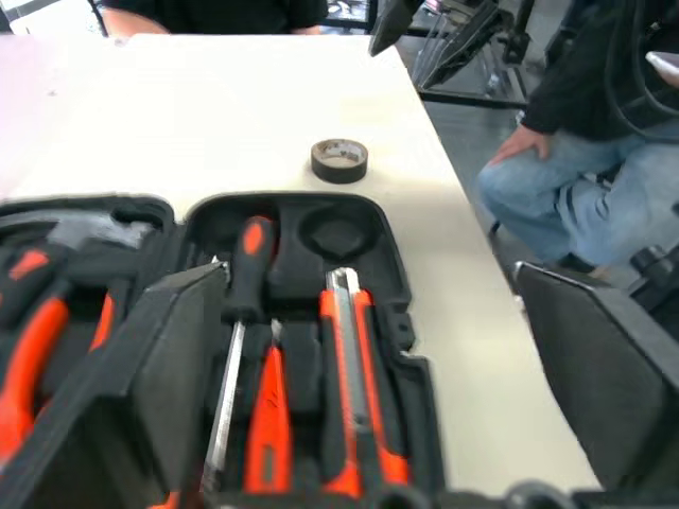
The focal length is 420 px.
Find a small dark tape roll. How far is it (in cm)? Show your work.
Position in the image: (337, 159)
Opposite edges: (311, 161), (366, 161)
Span in the image = 366 − 311 = 55 px
Actual span ≈ 5.0 cm
Depth = focal length × actual span / span in the image = 420 × 5.0 / 55 = 38.2 cm
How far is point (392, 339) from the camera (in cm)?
22.9
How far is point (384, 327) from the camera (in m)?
0.239
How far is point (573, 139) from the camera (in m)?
0.944
